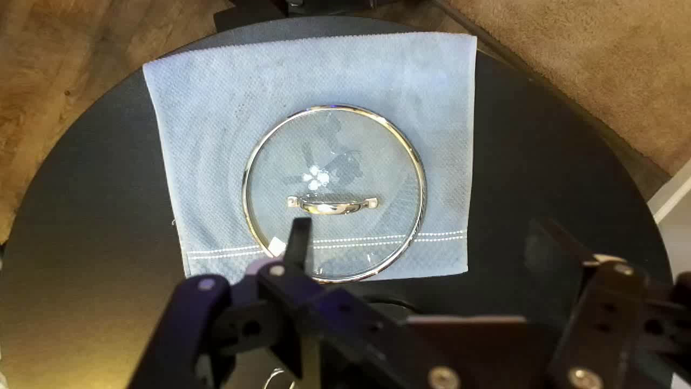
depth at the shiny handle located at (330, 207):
0.557 meters
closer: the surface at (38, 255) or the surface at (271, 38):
the surface at (271, 38)
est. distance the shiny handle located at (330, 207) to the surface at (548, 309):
0.354 meters
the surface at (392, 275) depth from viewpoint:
0.578 meters
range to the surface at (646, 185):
1.154 meters
